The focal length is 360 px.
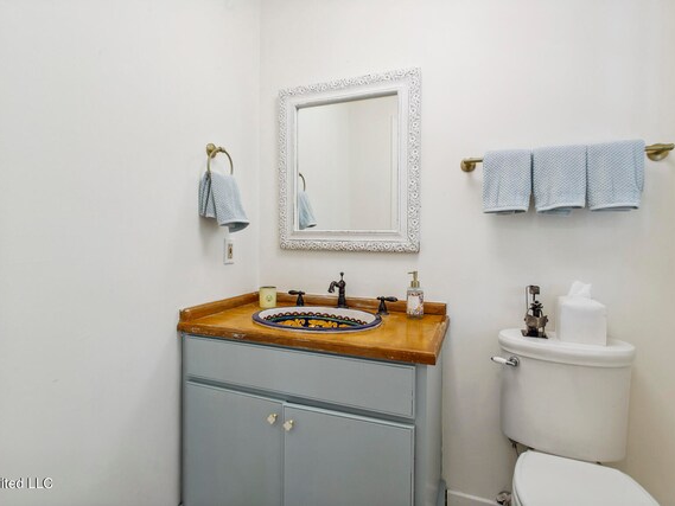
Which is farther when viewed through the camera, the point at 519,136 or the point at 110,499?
the point at 519,136

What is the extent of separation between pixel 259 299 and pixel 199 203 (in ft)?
1.80

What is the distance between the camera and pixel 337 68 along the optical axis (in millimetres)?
1672

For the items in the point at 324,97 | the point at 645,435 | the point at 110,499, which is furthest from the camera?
the point at 324,97

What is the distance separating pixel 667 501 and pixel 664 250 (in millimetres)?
879

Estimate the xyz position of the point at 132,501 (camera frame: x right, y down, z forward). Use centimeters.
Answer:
(-67, 81, 114)

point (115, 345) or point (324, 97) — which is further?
point (324, 97)

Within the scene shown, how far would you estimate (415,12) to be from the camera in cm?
154

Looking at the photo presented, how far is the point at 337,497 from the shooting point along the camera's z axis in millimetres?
1116

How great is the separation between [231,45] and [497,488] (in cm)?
220

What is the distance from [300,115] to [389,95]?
441mm

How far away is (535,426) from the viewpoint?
1.24 metres

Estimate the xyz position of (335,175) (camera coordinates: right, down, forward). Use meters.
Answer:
(-0.01, -0.36, 1.69)

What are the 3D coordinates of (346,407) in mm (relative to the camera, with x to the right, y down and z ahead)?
(28, 478, 1110)

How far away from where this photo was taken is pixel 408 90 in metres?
1.53

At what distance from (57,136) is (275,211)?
981 mm

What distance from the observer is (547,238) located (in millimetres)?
1392

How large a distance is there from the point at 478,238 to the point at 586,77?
69 cm

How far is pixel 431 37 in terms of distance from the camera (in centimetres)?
152

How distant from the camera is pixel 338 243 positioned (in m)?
1.67

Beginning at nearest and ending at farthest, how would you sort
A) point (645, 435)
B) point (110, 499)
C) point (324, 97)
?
point (110, 499), point (645, 435), point (324, 97)

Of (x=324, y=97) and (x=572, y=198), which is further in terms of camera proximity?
(x=324, y=97)

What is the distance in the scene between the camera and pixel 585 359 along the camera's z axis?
117cm
